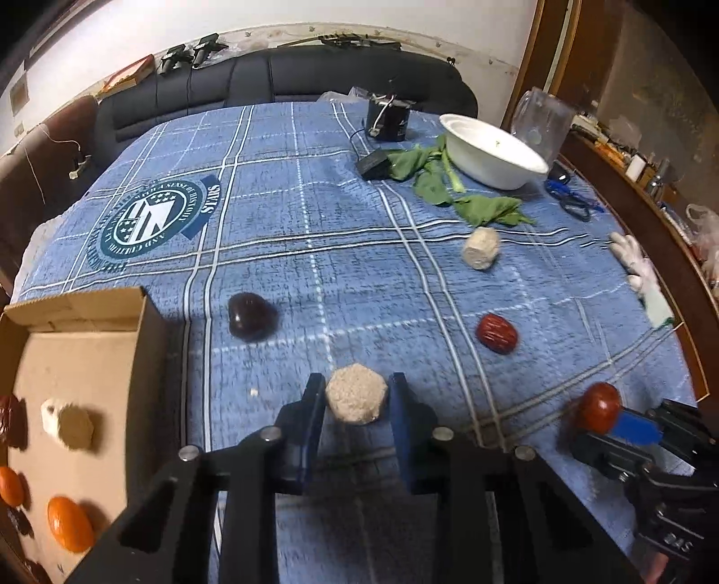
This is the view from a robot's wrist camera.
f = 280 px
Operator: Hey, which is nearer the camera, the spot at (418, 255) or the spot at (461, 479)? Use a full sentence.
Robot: Looking at the spot at (418, 255) and the spot at (461, 479), the camera sits closer to the spot at (461, 479).
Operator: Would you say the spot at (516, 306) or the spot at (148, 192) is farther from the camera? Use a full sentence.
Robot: Looking at the spot at (516, 306) and the spot at (148, 192), the one further back is the spot at (148, 192).
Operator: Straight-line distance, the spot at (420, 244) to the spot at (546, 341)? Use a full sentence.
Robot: The spot at (546, 341) lies at a distance from the spot at (420, 244) of about 120 millimeters.
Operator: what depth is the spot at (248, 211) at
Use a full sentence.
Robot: In this image, the depth of the spot at (248, 211) is roughly 206 millimeters.
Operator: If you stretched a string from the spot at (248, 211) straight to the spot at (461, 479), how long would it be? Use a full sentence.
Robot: From the spot at (248, 211) to the spot at (461, 479) it is 225 millimeters.
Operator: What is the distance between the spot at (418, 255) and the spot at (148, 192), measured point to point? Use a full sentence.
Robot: The spot at (148, 192) lies at a distance from the spot at (418, 255) of about 285 millimeters.
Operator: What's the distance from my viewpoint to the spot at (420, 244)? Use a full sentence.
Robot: The camera sees the spot at (420, 244) at a depth of 201 millimeters.
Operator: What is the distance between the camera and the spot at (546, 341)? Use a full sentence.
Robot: Measured from the camera, the spot at (546, 341) is 163 millimeters away.
